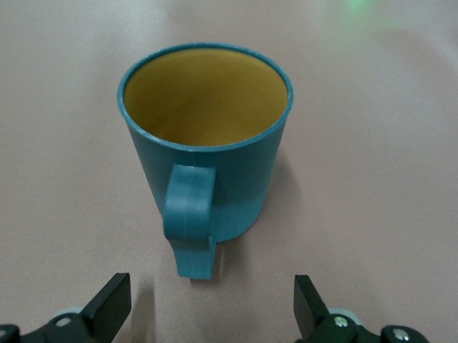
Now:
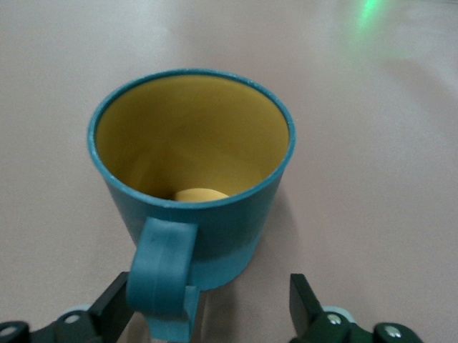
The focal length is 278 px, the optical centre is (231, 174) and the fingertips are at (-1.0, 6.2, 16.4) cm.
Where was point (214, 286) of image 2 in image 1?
[228, 237]
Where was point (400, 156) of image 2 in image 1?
[393, 122]
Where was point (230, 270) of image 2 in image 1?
[242, 222]
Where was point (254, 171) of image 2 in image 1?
[257, 130]
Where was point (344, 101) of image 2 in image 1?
[339, 72]
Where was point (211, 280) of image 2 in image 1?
[226, 230]
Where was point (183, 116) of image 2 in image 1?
[193, 86]
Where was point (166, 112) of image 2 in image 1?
[178, 83]
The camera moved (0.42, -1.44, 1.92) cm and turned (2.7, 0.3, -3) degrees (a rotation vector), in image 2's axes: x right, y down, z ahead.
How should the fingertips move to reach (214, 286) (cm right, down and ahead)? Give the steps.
In image 1: (228, 237)
Lens distortion: small
Without the rotation = (228, 237) rotated by (-2.7, -0.3, 3) degrees = (223, 251)
Shift in y = 251 - 286 = -35 px
Pixels from centre = 251 - 174 = 77 px
Depth = (focal length * move down - pixels from centre * move ahead) / shift = (278 * (-1.44) - 77 * 1.92) / (-35) = (-400.32 - 147.84) / (-35) = -548.16 / (-35) = 15.7 cm
Right of the camera = (x - centre x) * depth / focal length = (214 - 231) * 15.7 / 278 = -1.0 cm
Down from the camera = (y - centre y) * depth / focal length = (286 - 174) * 15.7 / 278 = 6.3 cm
From the fingertips = (right, down, depth) - fingertips = (-1.0, 6.3, 15.7) - (-1.0, 6.2, 16.4) = (0.0, 0.1, -0.7) cm
Between the fingers? yes
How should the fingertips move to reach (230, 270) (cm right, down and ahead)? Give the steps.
In image 1: (242, 222)
Lens distortion: small
Without the rotation = (242, 222) rotated by (-2.7, -0.3, 3) degrees = (238, 236)
Shift in y = 236 - 270 = -34 px
Pixels from centre = 236 - 174 = 62 px
Depth = (focal length * move down - pixels from centre * move ahead) / shift = (278 * (-1.44) - 62 * 1.92) / (-34) = (-400.32 - 119.04) / (-34) = -519.36 / (-34) = 15.3 cm
Right of the camera = (x - centre x) * depth / focal length = (230 - 231) * 15.3 / 278 = -0.1 cm
Down from the camera = (y - centre y) * depth / focal length = (270 - 174) * 15.3 / 278 = 5.3 cm
From the fingertips = (right, down, depth) - fingertips = (-0.1, 5.3, 15.3) - (-1.0, 6.2, 16.4) = (0.9, -0.9, -1.1) cm
Between the fingers? yes
